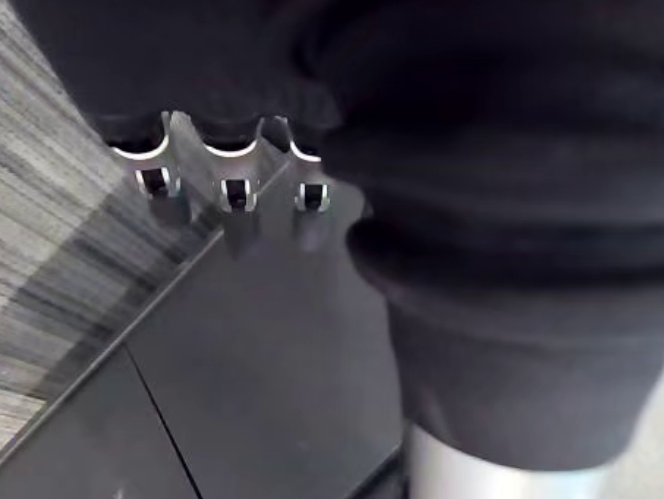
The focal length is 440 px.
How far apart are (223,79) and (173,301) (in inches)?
17.89

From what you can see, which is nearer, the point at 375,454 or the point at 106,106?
the point at 106,106

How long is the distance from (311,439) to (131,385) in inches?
9.11

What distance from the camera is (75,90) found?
3.43 inches

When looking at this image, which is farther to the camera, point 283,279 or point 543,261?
point 283,279

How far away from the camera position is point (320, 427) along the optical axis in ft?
1.162

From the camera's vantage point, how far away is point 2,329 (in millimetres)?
668

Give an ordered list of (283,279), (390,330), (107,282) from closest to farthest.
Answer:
1. (390,330)
2. (283,279)
3. (107,282)

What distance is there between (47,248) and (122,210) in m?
0.123

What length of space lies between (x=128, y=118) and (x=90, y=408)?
487 mm

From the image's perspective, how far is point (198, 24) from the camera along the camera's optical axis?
0.232 feet

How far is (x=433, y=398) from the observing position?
6.9 centimetres

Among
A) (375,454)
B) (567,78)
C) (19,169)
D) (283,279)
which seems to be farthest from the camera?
(19,169)

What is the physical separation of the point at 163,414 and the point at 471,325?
43.9 centimetres

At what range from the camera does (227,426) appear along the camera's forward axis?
38.7 centimetres

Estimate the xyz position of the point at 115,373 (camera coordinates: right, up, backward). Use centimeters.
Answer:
(-25.0, -14.2, -47.9)

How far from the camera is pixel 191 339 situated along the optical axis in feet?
1.496

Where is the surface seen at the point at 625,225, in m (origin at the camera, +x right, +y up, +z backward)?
(0.034, 0.002, -0.055)

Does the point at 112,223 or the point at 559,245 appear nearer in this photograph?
the point at 559,245

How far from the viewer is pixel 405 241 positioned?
0.066m

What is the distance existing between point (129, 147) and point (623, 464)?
32.0cm

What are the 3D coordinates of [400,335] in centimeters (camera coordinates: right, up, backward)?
(1.1, -1.4, -7.2)

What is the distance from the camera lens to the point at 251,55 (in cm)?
7.4
